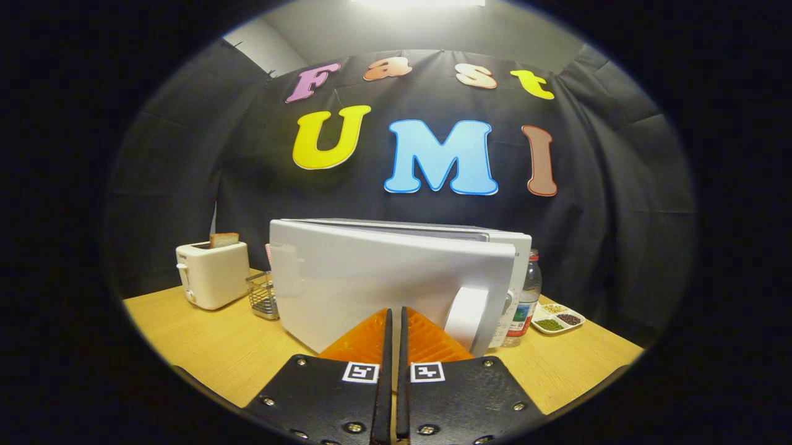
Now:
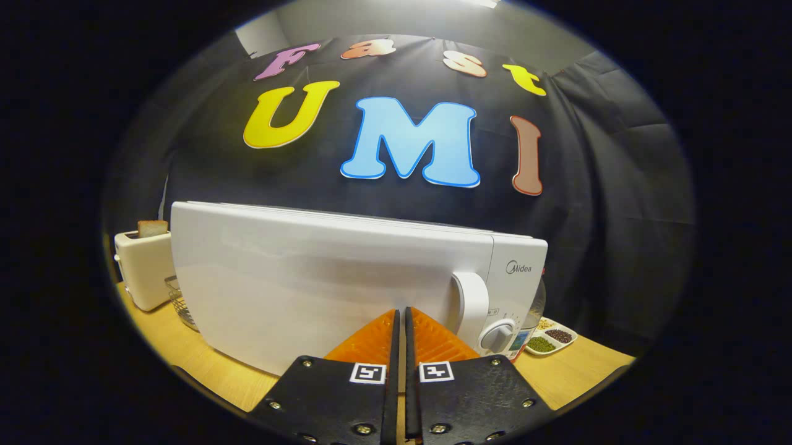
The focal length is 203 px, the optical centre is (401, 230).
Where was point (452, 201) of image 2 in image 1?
[477, 206]
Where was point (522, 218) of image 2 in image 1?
[540, 217]
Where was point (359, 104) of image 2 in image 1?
[391, 127]
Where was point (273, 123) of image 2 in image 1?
[320, 147]
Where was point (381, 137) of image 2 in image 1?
[414, 157]
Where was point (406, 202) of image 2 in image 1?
[440, 210]
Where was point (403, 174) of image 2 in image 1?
[435, 187]
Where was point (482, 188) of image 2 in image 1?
[501, 194]
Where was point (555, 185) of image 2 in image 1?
[569, 184]
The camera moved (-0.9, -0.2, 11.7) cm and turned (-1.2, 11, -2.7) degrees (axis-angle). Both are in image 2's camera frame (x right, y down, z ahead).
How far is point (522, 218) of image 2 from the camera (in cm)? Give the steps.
Same point in image 1: (540, 217)
Lens distortion: too large to triangulate
Depth by eye ≈ 51.7 cm
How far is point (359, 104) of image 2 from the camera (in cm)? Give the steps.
Same point in image 1: (391, 127)
Lens distortion: too large to triangulate
Depth by eye ≈ 45.3 cm
